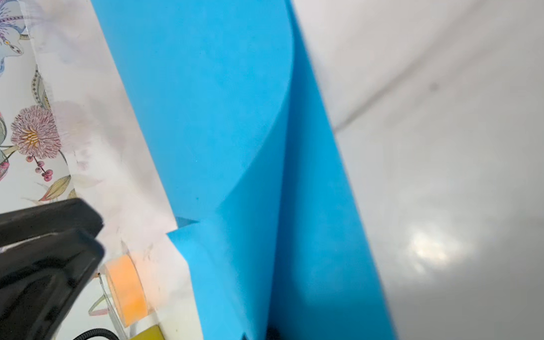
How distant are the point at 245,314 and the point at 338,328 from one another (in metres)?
0.024

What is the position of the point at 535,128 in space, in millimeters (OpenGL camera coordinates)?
(26, 4, -34)

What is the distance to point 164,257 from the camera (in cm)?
17.6

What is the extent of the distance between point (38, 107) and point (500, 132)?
0.704 m

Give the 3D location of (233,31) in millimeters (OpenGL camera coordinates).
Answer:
(-7, 25, -63)

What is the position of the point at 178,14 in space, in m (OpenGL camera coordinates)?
(-0.022, 0.035, -0.078)

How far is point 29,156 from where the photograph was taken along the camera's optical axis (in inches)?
22.76

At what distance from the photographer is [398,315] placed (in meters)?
0.057

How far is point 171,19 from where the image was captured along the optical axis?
0.268ft

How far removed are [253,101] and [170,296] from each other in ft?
0.514

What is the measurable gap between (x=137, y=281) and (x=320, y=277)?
8.99 inches

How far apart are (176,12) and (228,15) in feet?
0.075

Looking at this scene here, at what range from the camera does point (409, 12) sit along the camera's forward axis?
40 millimetres

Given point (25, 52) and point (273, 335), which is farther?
point (25, 52)

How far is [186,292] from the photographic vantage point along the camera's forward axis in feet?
0.526

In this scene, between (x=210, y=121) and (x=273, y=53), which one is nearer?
(x=273, y=53)

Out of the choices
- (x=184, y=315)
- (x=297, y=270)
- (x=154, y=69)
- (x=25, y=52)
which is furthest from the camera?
(x=25, y=52)

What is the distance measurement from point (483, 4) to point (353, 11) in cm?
1.6

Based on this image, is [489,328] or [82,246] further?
[82,246]

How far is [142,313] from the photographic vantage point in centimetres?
26.2

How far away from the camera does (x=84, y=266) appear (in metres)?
0.115

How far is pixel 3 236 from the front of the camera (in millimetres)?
114

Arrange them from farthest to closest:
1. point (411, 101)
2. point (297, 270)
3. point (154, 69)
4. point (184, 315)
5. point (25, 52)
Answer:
point (25, 52) > point (184, 315) > point (154, 69) > point (297, 270) > point (411, 101)
